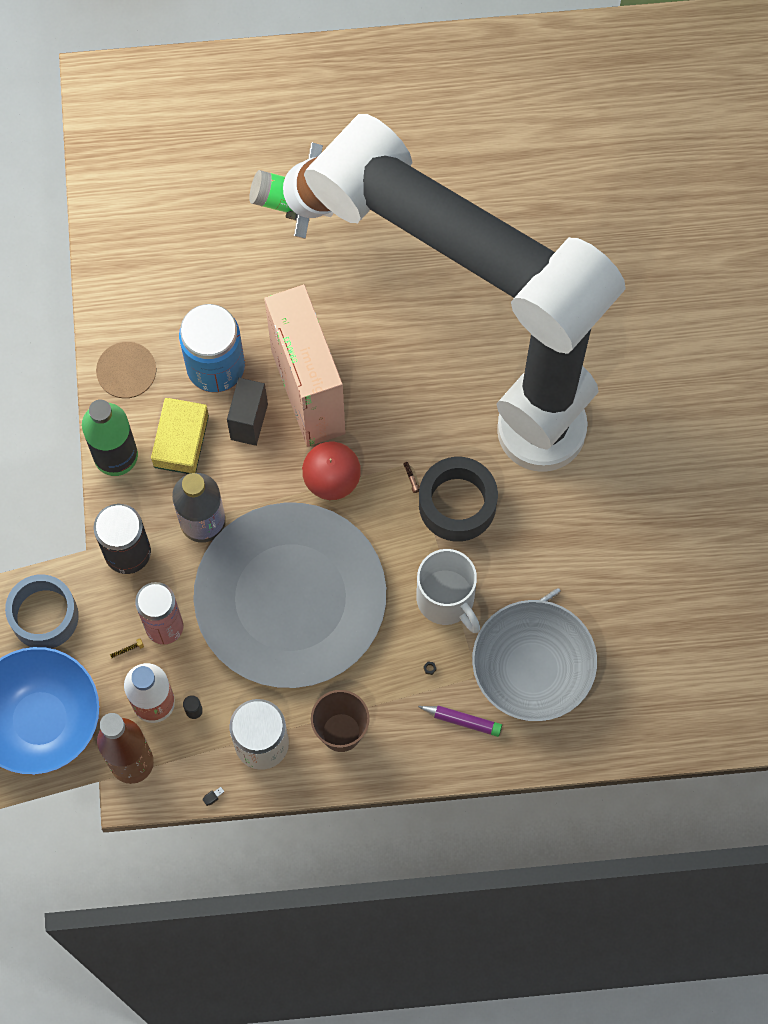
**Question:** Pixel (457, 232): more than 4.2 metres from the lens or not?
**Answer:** Nope.

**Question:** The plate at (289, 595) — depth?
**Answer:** Approx. 3.11 metres.

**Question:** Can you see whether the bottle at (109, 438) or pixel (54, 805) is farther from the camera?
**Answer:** Pixel (54, 805).

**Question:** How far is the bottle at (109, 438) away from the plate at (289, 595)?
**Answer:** Approx. 0.33 metres.

